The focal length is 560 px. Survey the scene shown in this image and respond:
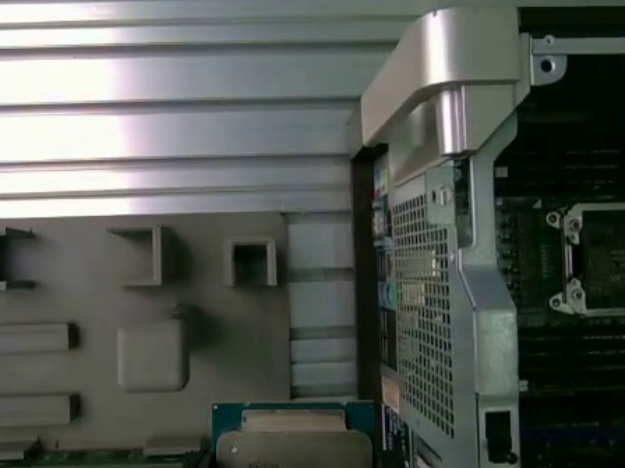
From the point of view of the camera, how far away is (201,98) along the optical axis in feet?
1.245

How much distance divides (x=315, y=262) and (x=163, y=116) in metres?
0.145

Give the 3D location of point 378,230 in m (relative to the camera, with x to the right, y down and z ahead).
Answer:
(0.041, -0.002, 0.358)

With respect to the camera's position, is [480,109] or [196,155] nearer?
[480,109]

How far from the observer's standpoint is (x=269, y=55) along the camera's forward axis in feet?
1.270

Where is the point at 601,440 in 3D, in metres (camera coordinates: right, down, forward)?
(0.180, 0.130, 0.355)

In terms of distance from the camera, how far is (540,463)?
0.327m

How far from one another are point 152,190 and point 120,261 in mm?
53

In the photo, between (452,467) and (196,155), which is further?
(196,155)

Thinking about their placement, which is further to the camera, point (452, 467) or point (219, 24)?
point (219, 24)

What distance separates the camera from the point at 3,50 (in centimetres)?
36.6

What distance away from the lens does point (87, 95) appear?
370mm

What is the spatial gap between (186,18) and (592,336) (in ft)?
1.146

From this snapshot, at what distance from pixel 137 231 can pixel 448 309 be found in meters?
0.191

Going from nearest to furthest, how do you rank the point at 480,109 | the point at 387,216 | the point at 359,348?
the point at 480,109 → the point at 387,216 → the point at 359,348

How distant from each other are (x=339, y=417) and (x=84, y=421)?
25.9 cm

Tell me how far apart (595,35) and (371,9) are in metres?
0.197

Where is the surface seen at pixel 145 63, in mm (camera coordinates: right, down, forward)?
(-115, -118, 377)

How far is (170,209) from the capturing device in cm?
37.3

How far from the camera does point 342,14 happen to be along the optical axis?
15.54 inches

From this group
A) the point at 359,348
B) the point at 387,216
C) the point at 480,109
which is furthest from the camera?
the point at 359,348

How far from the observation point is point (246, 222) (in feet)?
1.224

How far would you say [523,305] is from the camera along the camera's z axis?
0.377m
